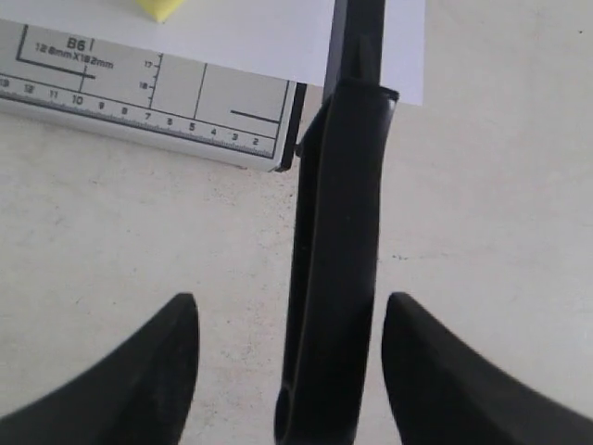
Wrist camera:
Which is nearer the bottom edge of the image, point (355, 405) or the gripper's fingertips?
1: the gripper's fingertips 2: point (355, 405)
2
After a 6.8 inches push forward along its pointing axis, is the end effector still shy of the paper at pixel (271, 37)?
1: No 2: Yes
1
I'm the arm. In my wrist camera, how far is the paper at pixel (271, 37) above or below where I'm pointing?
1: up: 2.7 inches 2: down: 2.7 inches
1
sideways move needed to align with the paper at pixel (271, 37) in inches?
left: 0.4 inches
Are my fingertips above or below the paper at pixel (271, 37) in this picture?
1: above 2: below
2
